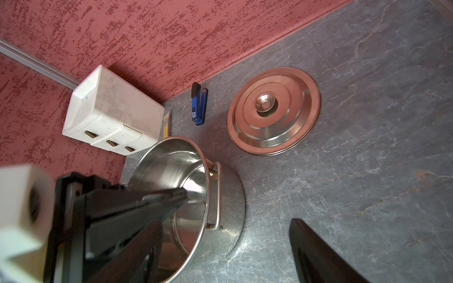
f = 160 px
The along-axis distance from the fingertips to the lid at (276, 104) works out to 35.6 centimeters.
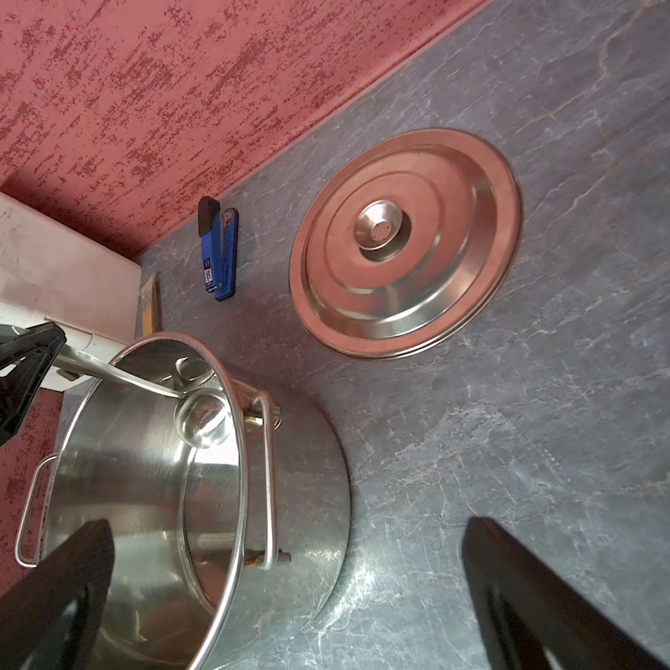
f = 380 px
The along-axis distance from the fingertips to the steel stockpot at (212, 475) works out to 28.1 centimeters.
